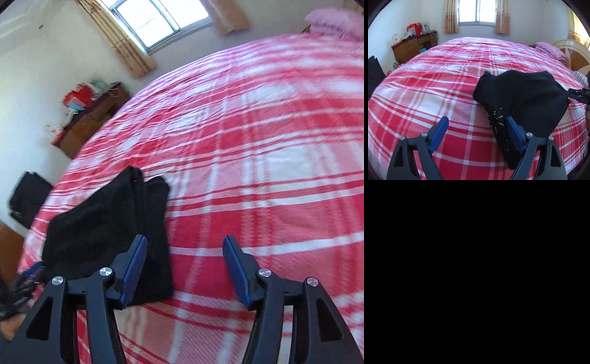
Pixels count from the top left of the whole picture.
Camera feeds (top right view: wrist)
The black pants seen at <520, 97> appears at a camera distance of 13.3 cm.
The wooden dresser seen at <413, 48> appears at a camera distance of 112.8 cm.
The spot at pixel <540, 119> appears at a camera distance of 10.8 cm.
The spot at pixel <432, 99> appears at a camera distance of 15.1 cm.
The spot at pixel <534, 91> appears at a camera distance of 14.1 cm.
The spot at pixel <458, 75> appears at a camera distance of 22.8 cm.
